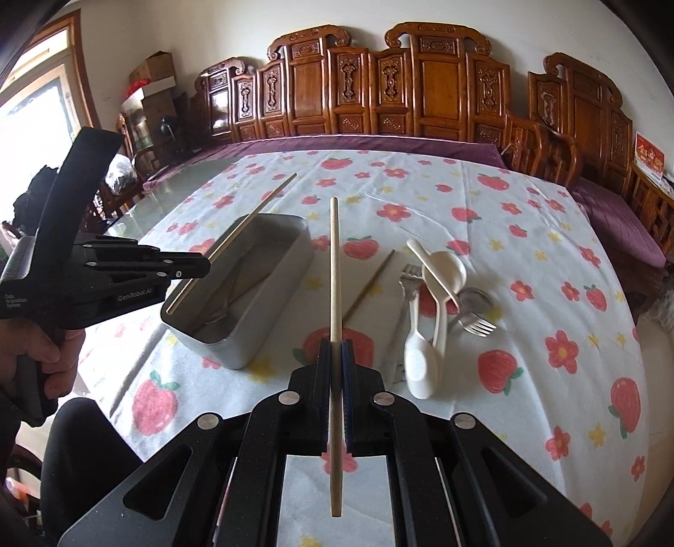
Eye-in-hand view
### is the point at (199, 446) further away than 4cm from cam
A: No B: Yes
B: Yes

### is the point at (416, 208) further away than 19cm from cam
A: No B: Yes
B: Yes

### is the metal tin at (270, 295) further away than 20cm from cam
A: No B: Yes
B: Yes

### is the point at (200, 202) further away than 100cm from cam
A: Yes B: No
B: No

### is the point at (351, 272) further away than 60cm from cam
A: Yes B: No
B: No

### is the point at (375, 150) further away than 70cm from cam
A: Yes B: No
A: Yes

